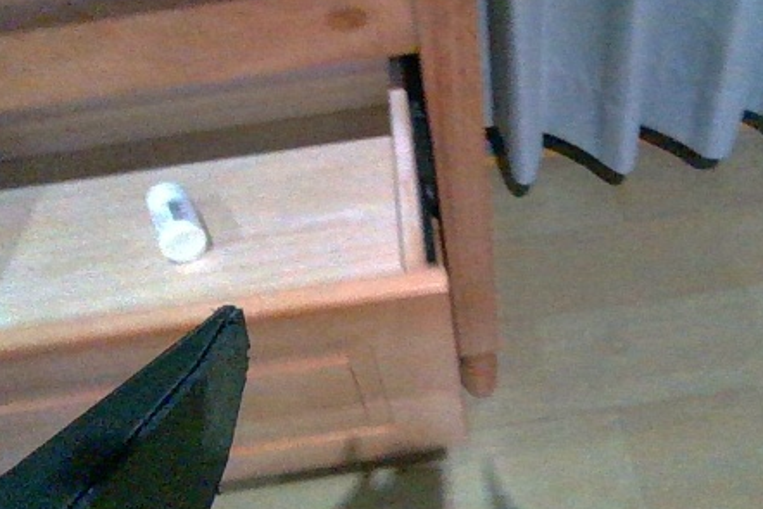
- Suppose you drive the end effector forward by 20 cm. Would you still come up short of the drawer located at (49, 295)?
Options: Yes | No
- Yes
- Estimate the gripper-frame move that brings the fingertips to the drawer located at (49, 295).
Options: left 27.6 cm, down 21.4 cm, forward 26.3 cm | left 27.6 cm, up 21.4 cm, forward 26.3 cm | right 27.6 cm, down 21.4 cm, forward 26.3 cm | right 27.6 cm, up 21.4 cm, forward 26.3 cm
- left 27.6 cm, down 21.4 cm, forward 26.3 cm
